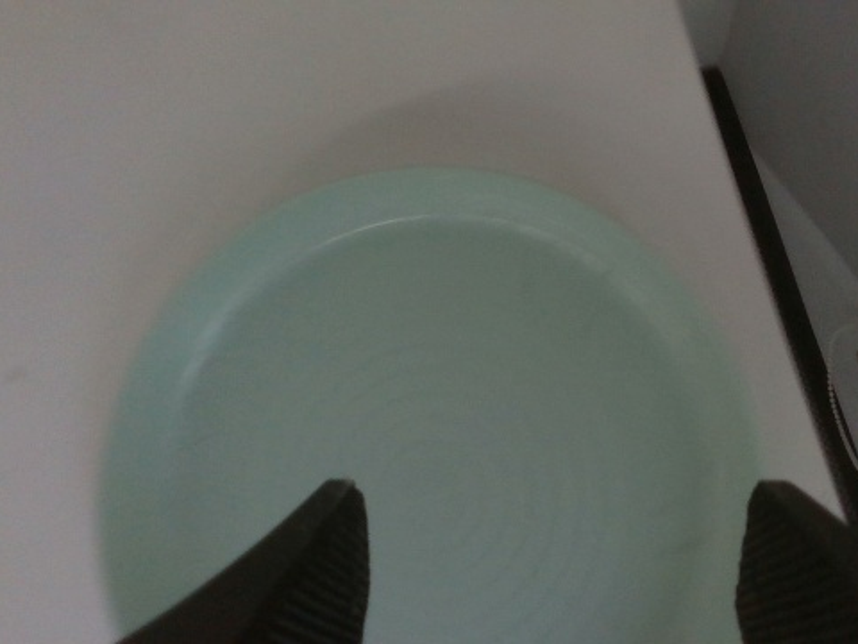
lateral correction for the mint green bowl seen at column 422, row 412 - left
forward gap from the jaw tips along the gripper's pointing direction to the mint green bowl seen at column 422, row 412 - 4.4 inches
